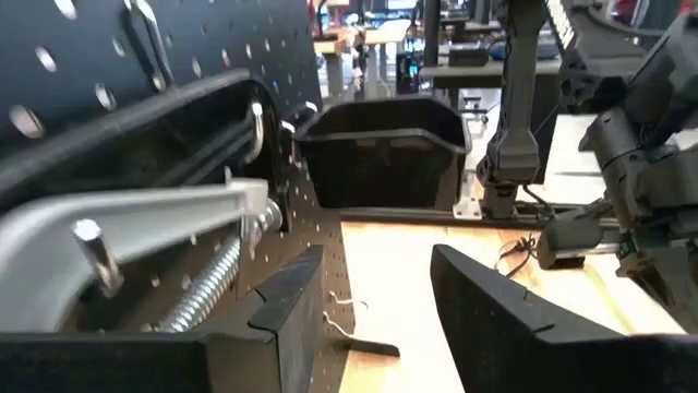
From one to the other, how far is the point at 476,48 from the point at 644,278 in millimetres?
1005

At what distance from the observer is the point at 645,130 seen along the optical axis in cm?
28.2

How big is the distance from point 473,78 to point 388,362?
3.048 ft

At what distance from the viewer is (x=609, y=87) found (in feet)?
1.013

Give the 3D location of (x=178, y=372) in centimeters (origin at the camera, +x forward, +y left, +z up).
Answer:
(3.6, 1.8, -1.8)

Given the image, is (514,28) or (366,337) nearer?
(366,337)

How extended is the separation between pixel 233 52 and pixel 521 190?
0.682 m

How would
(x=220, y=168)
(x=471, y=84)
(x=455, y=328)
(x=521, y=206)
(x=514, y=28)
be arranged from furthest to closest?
(x=471, y=84) → (x=521, y=206) → (x=514, y=28) → (x=220, y=168) → (x=455, y=328)

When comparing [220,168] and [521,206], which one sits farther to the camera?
[521,206]

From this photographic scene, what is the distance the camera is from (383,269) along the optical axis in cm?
57.6

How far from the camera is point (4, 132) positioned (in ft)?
0.279

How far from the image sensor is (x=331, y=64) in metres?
1.976

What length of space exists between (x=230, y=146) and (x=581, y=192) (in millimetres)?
773

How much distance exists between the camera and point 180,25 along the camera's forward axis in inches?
5.51

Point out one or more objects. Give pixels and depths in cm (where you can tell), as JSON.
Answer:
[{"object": "metal hook", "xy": [256, 126], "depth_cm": 17.2}, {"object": "grey clamp", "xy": [142, 229]}]

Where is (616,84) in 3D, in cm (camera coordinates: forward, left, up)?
(30.6, -23.2, 10.1)

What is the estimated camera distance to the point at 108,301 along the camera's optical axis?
0.347ft

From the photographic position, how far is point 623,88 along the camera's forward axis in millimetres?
301
